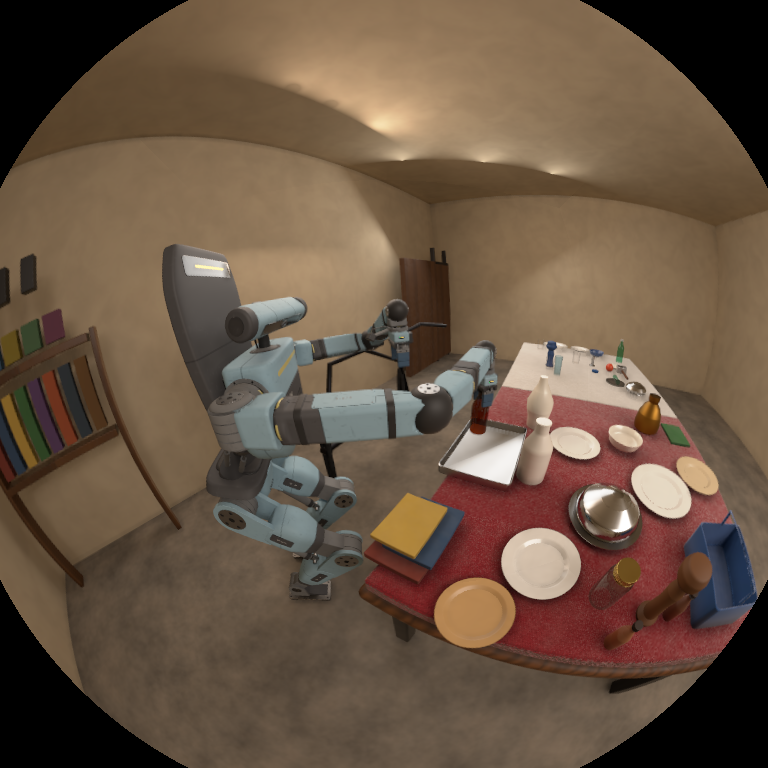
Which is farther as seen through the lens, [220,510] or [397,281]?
[397,281]

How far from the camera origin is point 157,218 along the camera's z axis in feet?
3.565

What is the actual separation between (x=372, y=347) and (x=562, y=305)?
3.935 metres

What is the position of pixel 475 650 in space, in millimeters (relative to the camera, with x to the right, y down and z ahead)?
(202, 589, 329)

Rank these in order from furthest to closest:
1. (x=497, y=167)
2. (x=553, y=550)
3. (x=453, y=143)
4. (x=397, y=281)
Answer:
(x=397, y=281) → (x=497, y=167) → (x=453, y=143) → (x=553, y=550)

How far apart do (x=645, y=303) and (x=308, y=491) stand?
5091 mm

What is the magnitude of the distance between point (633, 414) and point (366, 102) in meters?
2.822

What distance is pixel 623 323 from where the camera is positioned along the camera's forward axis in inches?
113.31

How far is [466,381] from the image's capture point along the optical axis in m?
0.552

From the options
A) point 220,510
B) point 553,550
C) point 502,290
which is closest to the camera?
point 553,550

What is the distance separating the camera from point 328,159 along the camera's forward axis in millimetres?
2117

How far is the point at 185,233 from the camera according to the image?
1316 mm

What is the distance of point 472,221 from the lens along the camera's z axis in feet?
12.522

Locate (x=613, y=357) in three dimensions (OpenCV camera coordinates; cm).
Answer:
(228.5, -26.4, 186.6)

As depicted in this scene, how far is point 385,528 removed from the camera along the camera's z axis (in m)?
0.590

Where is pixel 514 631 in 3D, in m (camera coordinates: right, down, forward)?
(0.271, 0.514, 0.313)

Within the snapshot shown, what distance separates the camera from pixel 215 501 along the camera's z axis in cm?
163.6

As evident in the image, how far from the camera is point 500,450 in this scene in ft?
2.997

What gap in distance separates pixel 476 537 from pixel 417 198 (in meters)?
4.873

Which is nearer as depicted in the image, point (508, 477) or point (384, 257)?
point (508, 477)

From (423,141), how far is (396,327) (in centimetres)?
255.2

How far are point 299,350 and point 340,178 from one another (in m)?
2.668

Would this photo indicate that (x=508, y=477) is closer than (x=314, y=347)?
Yes
